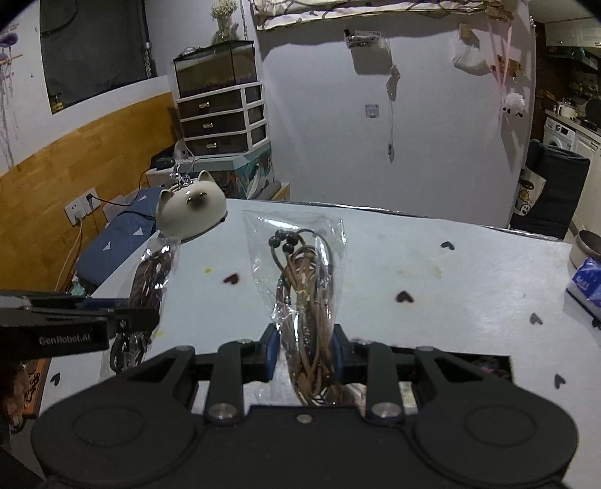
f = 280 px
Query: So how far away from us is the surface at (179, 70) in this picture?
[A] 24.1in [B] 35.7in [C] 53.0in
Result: B
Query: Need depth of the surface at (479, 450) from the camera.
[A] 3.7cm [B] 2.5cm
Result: A
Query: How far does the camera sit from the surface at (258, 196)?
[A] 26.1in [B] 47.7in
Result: B
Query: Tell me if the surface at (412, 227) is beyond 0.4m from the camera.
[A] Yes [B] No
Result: A
